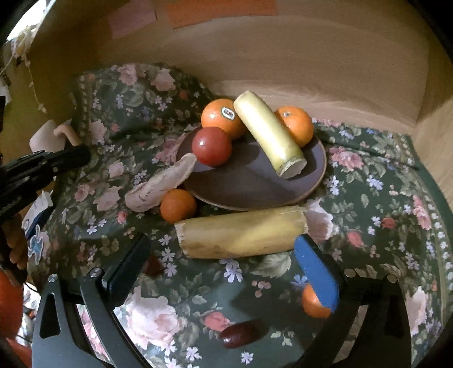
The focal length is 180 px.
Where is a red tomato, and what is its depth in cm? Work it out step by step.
Pixel: (211, 146)
Edge pixels: (192, 139), (231, 153)
Apparent size = sqrt((231 - 192)^2 + (153 - 139)^2) = 41 px
Actual size: about 4.8 cm
Depth = focal length * actual size / apparent size = 180 * 4.8 / 41 = 21.1 cm
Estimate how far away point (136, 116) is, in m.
0.267
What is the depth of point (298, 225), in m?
0.124
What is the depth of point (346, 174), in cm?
18.5
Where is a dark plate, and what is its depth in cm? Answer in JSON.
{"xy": [249, 187], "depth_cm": 19.2}
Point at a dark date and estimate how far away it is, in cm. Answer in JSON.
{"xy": [241, 334], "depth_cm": 9.1}
